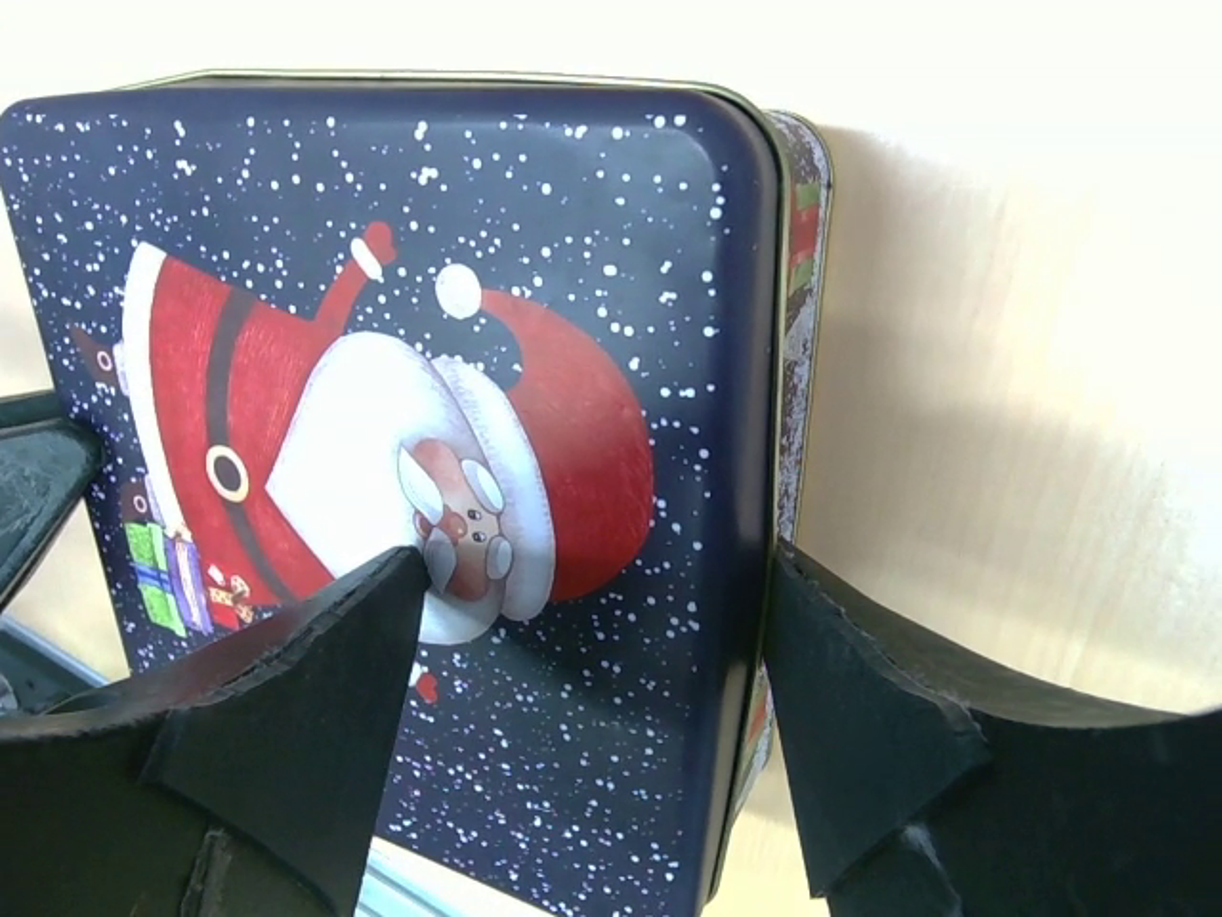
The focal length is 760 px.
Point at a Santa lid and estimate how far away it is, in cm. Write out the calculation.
Pixel: (575, 405)
Opposite edges: (510, 294), (602, 585)
Apparent size = √((602 − 510)² + (585 − 294)²) = 305 px
Actual size ≈ 5.2 cm
Depth = focal length × actual size / apparent size = 760 × 5.2 / 305 = 13.0 cm
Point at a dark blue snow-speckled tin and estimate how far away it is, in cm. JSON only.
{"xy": [489, 323], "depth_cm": 12.5}
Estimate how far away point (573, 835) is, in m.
0.158
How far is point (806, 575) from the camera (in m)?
0.121
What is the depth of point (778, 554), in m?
0.133
